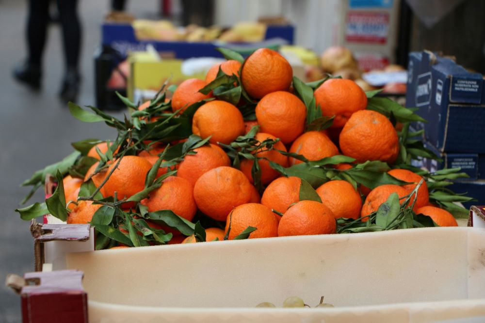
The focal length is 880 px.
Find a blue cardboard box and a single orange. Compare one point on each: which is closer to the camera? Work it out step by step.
Blue cardboard box: pixel (178, 49), depth ~ 210.5 cm
Single orange: pixel (221, 192), depth ~ 109.3 cm
Depths: 109.3 < 210.5
Answer: single orange
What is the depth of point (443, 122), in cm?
127.8
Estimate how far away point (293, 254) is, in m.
1.024
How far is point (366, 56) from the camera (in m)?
2.277
